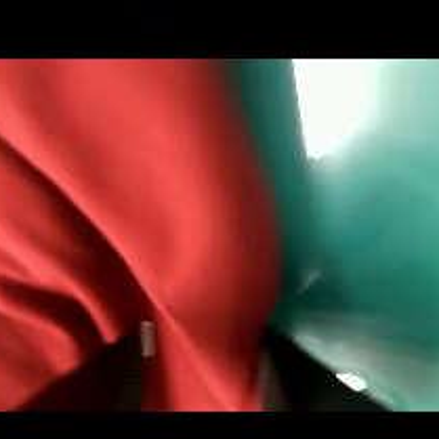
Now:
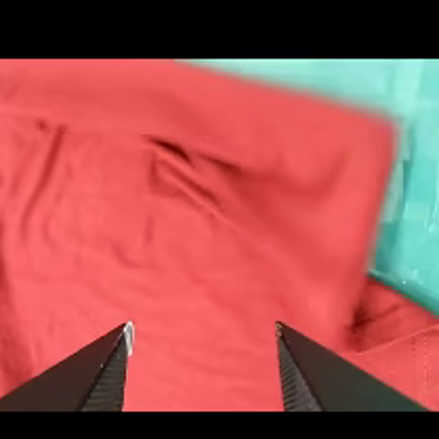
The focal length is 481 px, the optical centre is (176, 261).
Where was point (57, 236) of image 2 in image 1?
out of view
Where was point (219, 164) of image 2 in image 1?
out of view
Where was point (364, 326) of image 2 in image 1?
out of view
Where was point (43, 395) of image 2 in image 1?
on the gripper
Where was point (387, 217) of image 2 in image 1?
out of view
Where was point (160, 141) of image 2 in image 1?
out of view
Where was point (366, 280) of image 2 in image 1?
out of view
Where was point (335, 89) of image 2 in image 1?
out of view
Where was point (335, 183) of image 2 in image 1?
out of view
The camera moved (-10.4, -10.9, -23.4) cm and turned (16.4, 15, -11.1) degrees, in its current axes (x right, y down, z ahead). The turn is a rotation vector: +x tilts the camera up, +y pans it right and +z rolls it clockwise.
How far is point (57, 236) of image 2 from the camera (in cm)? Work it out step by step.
Match in image 1: out of view, so can't triangulate
Depth ≈ 41.0 cm
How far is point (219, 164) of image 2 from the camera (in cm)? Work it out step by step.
Match in image 1: out of view, so can't triangulate
Depth ≈ 34.4 cm
